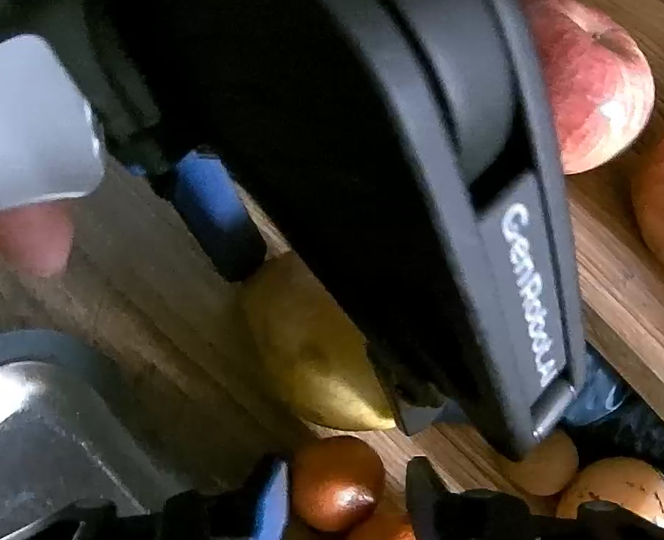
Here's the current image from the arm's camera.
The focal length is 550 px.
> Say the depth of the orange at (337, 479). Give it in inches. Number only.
5.9
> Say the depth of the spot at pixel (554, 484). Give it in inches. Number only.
6.9
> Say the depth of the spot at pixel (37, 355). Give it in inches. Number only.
5.9
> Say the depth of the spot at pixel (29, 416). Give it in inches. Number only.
5.9
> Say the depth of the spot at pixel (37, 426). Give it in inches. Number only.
5.9
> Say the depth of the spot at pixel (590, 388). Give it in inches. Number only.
6.7
